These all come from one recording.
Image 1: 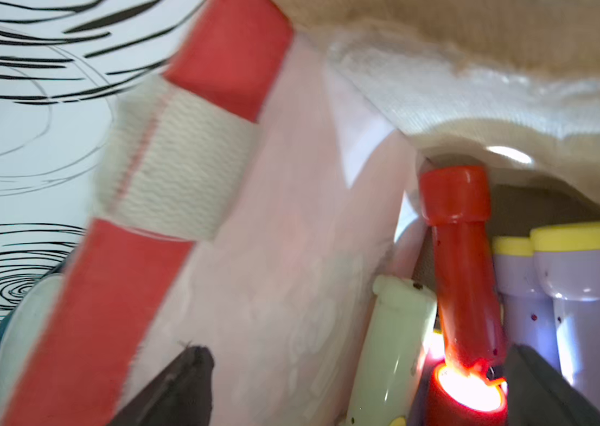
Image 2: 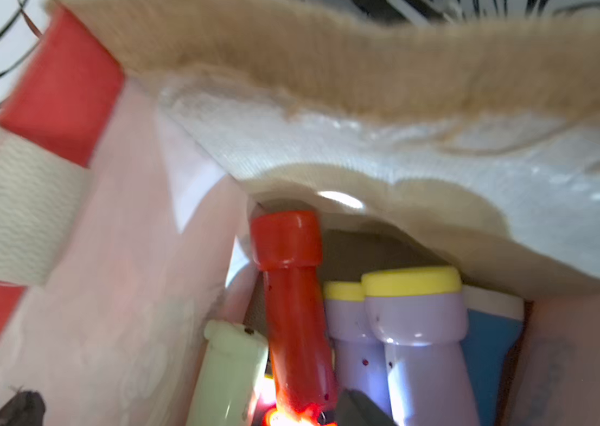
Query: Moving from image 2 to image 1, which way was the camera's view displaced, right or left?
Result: left
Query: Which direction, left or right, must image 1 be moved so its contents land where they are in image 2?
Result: left
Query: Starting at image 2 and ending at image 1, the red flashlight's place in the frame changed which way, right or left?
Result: right
